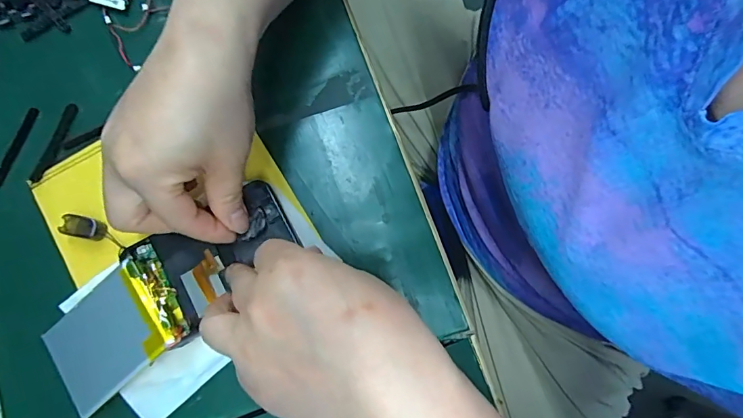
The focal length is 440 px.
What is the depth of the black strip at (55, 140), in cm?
30.9
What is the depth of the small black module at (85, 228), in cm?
29.1
